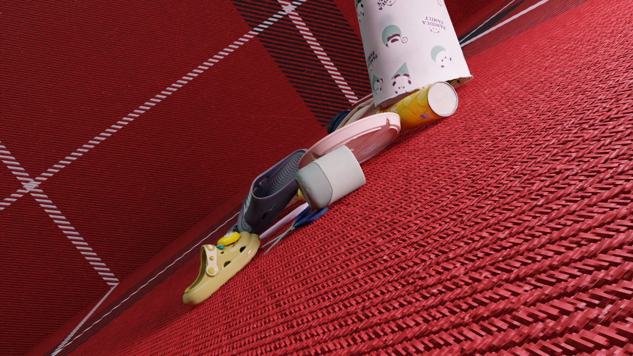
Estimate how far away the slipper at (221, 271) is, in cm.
87.8
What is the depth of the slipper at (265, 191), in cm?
107.5
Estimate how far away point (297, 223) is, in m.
0.86
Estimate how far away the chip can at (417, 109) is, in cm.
95.2
